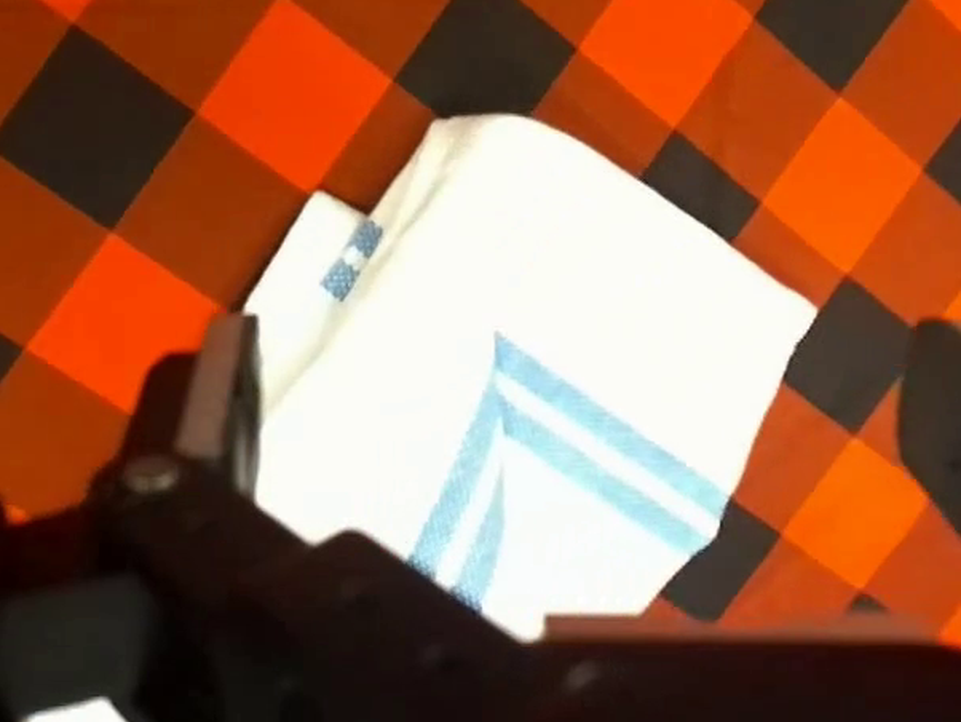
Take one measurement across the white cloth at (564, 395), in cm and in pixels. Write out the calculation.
Actual span ~ 15.2 cm
Endpoints: (271, 261), (738, 475)
Apparent span = sqrt((738 - 271)**2 + (475 - 261)**2) = 514 px
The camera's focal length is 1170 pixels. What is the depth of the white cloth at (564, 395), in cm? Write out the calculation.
Depth = focal length * actual span / apparent span = 1170 * 15.2 / 514 = 34.6 cm
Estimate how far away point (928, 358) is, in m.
0.155
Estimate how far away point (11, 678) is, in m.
0.105
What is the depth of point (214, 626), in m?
0.098
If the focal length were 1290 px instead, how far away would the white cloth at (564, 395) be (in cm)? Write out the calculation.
Depth = focal length * actual span / apparent span = 1290 * 15.2 / 514 = 38.1 cm
